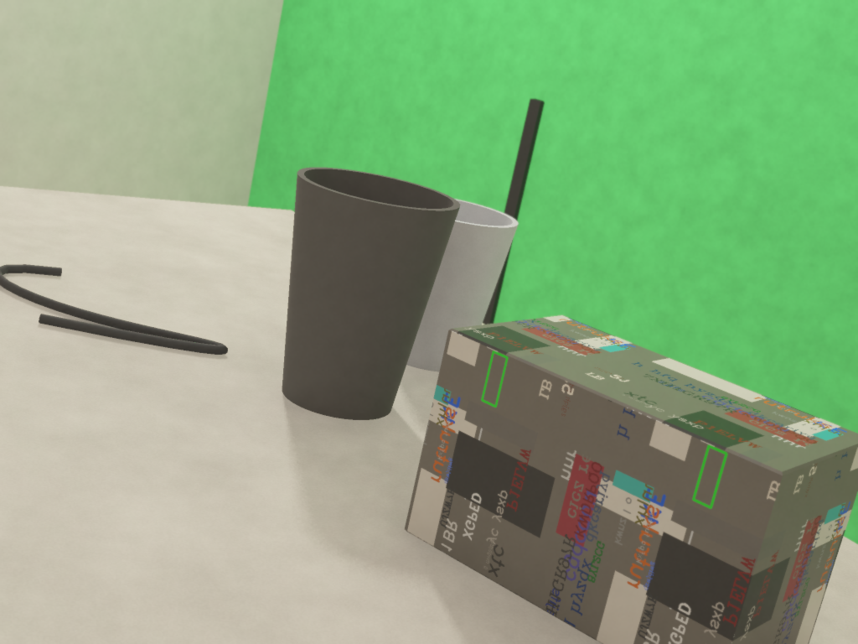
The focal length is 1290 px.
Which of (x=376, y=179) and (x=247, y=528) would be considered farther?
(x=376, y=179)

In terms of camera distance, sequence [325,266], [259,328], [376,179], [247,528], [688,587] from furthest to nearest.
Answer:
[259,328] → [376,179] → [325,266] → [247,528] → [688,587]

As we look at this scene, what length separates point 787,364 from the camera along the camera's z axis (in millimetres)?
3002

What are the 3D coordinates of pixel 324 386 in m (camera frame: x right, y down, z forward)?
(-0.046, 0.028, 0.569)

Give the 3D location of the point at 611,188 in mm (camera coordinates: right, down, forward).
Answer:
(465, -341, 3278)

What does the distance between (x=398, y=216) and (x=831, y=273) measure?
255.2cm

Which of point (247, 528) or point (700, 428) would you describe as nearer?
point (700, 428)

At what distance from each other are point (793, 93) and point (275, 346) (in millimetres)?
2525

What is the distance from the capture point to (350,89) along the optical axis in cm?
384.1

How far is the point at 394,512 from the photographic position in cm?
48.8

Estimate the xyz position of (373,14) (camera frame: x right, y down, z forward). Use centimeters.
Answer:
(-16.3, -89.9, 376.2)

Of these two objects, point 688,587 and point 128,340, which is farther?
point 128,340

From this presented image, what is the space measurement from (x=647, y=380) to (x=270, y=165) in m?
3.73

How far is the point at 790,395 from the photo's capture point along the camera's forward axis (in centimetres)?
300.2

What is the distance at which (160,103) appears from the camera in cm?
377.8

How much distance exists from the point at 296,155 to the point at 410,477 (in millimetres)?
3556

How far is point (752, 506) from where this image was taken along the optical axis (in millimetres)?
383

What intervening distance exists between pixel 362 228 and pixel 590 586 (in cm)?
19.1

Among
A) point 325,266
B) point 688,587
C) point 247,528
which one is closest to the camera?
point 688,587

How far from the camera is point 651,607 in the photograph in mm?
408

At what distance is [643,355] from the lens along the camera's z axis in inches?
18.64

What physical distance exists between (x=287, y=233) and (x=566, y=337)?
0.47 meters

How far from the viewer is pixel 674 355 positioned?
3192 millimetres
